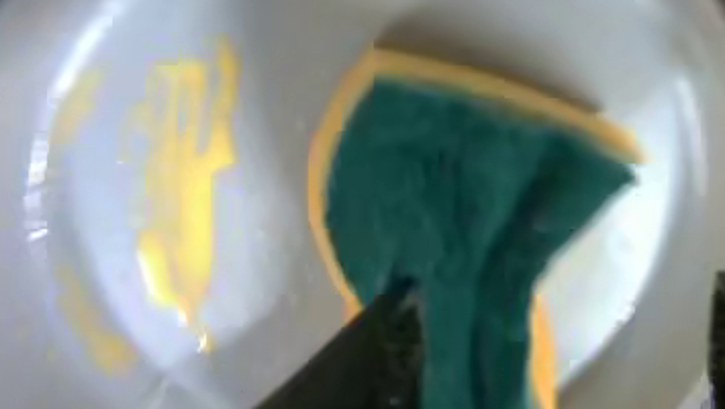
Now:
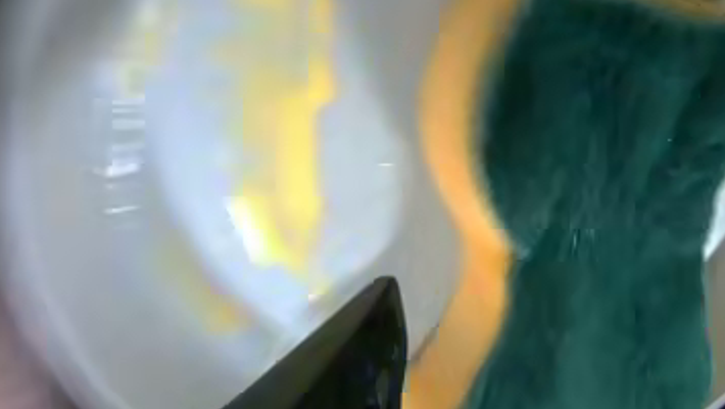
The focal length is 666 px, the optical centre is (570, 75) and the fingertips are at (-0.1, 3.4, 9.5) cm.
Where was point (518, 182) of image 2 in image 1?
[354, 247]
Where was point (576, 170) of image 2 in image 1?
[409, 243]
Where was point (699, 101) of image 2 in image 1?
[533, 202]
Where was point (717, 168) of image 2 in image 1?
[541, 257]
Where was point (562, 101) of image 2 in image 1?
[393, 179]
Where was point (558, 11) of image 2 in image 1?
[393, 99]
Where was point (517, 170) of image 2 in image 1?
[352, 236]
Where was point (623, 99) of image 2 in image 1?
[459, 184]
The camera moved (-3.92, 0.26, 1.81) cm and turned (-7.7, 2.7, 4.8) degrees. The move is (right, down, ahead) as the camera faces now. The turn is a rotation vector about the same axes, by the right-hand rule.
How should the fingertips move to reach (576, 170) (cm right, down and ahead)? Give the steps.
In image 1: (409, 243)
Lens distortion: small
Without the rotation = (409, 243) rotated by (7.7, -2.7, -4.8) degrees = (391, 166)
Shift in x = 391 − 576 = -185 px
Pixels from centre = 391 − 570 = -179 px
Depth = (focal length × move right − pixels from centre × move ahead) ÷ shift = (666 × (-3.92) − (-179) × 1.81) ÷ (-185) = (-2610.72 − (-323.99)) ÷ (-185) = -2286.73 ÷ (-185) = 12.4 cm
Right of the camera = (x − centre x) × depth ÷ focal length = (576 − 570) × 12.4 ÷ 666 = 0.1 cm
Down from the camera = (y − centre y) × depth ÷ focal length = (170 − 75) × 12.4 ÷ 666 = 1.8 cm
From the fingertips = (right, down, depth) − fingertips = (0.1, 1.8, 12.4) − (-0.1, 3.4, 9.5) = (0.2, -1.6, 2.9) cm
Would the fingertips close on that exact spot? no
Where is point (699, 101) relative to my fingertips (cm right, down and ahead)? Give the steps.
In image 1: (533, 202)
Lens distortion: small
Without the rotation = (533, 202) rotated by (7.7, -2.7, -4.8) degrees = (509, 115)
Shift in x = 509 − 699 = -190 px
Pixels from centre = 509 − 570 = -61 px
Depth = (focal length × move right − pixels from centre × move ahead) ÷ shift = (666 × (-3.92) − (-61) × 1.81) ÷ (-190) = (-2610.72 − (-110.41)) ÷ (-190) = -2500.31 ÷ (-190) = 13.2 cm
Right of the camera = (x − centre x) × depth ÷ focal length = (699 − 570) × 13.2 ÷ 666 = 2.6 cm
Down from the camera = (y − centre y) × depth ÷ focal length = (101 − 75) × 13.2 ÷ 666 = 0.5 cm
From the fingertips = (right, down, depth) − fingertips = (2.6, 0.5, 13.2) − (-0.1, 3.4, 9.5) = (2.7, -2.9, 3.7) cm
Would the fingertips close on that exact spot? no
